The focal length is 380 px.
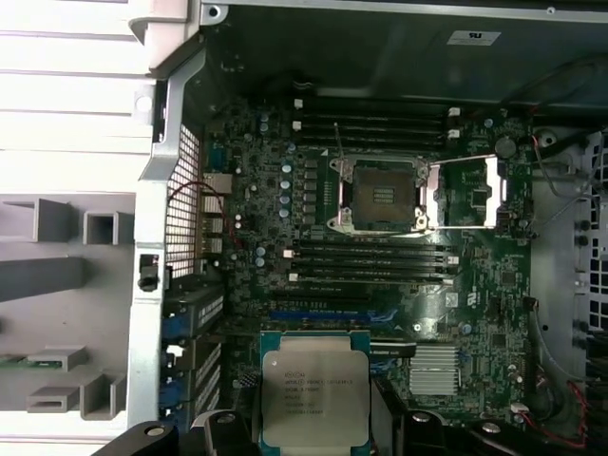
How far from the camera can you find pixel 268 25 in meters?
0.234

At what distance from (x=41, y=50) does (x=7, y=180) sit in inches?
5.25

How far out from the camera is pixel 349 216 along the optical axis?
348 millimetres

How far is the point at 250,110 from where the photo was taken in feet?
1.162

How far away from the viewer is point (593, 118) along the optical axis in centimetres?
36.9

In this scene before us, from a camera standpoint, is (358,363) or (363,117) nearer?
(358,363)

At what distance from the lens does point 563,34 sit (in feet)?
0.758

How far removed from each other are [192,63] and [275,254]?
0.179m

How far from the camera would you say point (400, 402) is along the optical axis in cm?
12.1

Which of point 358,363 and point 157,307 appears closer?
point 358,363

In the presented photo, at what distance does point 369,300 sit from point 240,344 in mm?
125

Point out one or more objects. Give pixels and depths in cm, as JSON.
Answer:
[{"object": "cpu", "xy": [314, 400], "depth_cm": 14.2}, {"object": "green motherboard", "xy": [493, 284], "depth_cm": 35.1}]

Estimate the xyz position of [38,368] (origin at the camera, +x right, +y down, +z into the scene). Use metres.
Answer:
(-0.239, 0.122, 0.334)

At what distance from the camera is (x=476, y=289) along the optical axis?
1.151ft

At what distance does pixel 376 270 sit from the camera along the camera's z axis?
34.8 cm

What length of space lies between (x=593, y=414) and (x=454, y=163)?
23.7 centimetres

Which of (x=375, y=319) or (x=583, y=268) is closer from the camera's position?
(x=375, y=319)

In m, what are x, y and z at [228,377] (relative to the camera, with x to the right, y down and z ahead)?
(-0.070, 0.134, 0.345)
